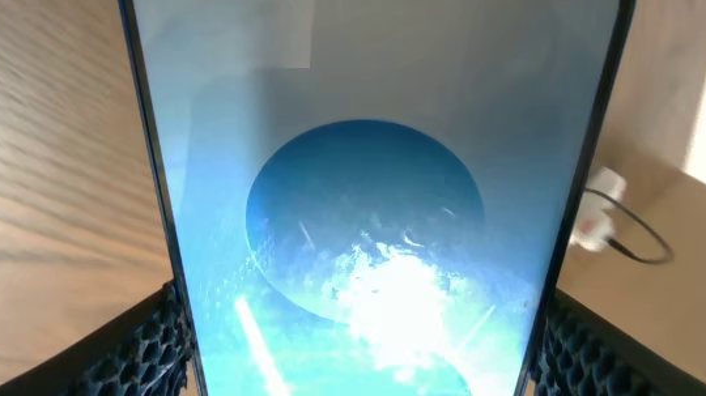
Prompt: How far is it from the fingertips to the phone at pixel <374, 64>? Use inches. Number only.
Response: 2.2

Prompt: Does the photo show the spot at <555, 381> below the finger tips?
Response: yes

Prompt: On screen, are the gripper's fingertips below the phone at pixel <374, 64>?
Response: yes

